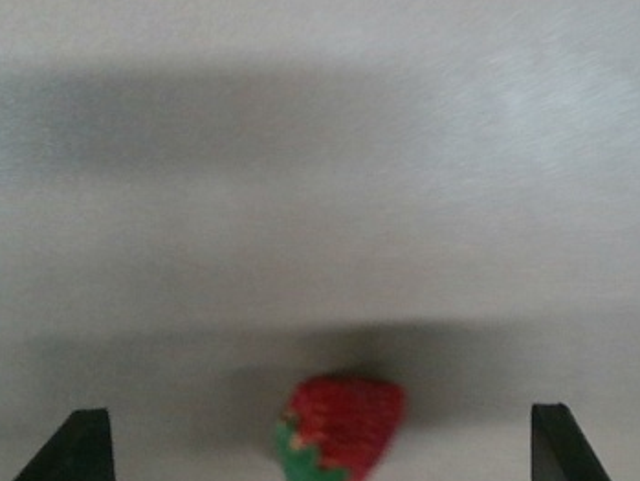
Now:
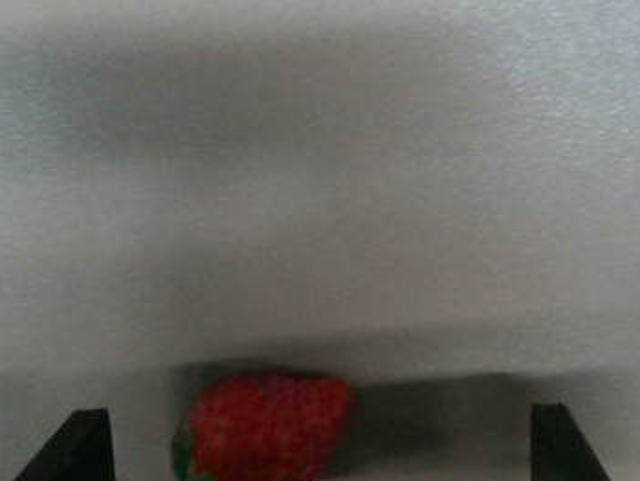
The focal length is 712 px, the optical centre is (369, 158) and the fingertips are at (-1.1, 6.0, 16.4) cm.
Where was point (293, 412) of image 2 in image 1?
[370, 405]
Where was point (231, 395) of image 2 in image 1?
[325, 389]
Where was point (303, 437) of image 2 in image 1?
[378, 424]
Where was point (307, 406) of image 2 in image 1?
[379, 402]
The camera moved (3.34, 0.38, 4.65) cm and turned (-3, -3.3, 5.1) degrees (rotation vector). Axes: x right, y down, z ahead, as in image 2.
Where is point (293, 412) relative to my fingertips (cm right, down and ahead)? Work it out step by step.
Match in image 1: (370, 405)
Lens distortion: small
Corrected for the turn = (370, 405) rotated by (3, 3.3, -5.1) degrees = (431, 362)
Shift in x = 431 - 293 = 138 px
Pixels from centre = 431 - 369 = 62 px
Depth = (focal length × move right - pixels from centre × move ahead) / shift = (712 × 3.34 - 62 × 4.65) / 138 = (2378.08 - 288.3) / 138 = 2089.78 / 138 = 15.1 cm
Right of the camera = (x - centre x) × depth / focal length = (293 - 369) × 15.1 / 712 = -1.6 cm
Down from the camera = (y - centre y) × depth / focal length = (412 - 158) × 15.1 / 712 = 5.4 cm
From the fingertips = (right, down, depth) - fingertips = (-1.6, 5.4, 15.1) - (-1.1, 6.0, 16.4) = (-0.5, -0.6, -1.3) cm
Would the fingertips close on that exact spot? yes
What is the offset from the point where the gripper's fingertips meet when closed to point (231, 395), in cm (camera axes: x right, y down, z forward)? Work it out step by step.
Match in image 1: (325, 389)
Lens distortion: small
Corrected for the turn = (325, 389) rotated by (3, 3.3, -5.1) degrees = (385, 349)
Shift in x = 385 - 231 = 154 px
Pixels from centre = 385 - 369 = 16 px
Depth = (focal length × move right - pixels from centre × move ahead) / shift = (712 × 3.34 - 16 × 4.65) / 154 = (2378.08 - 74.4) / 154 = 2303.68 / 154 = 15.0 cm
Right of the camera = (x - centre x) × depth / focal length = (231 - 369) × 15.0 / 712 = -2.9 cm
Down from the camera = (y - centre y) × depth / focal length = (395 - 158) × 15.0 / 712 = 5.0 cm
From the fingertips = (right, down, depth) - fingertips = (-2.9, 5.0, 15.0) - (-1.1, 6.0, 16.4) = (-1.8, -1.0, -1.4) cm
Would the fingertips close on that exact spot? maybe
